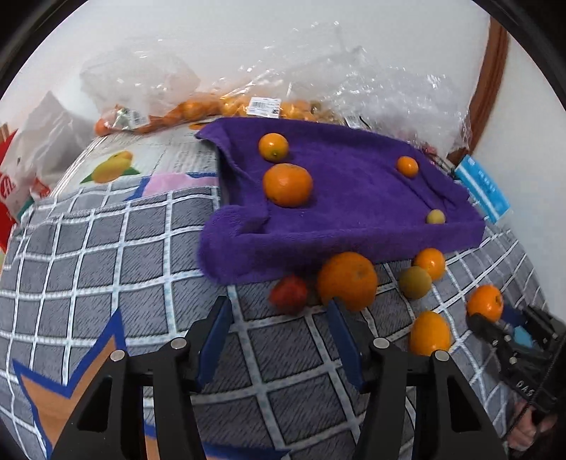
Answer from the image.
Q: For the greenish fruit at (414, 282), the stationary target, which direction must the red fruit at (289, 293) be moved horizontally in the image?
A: right
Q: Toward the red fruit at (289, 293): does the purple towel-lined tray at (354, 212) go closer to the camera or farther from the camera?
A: closer
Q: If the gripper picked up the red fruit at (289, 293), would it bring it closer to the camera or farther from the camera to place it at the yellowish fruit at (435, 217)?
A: farther
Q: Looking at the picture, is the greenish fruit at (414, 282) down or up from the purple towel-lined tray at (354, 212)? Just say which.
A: down
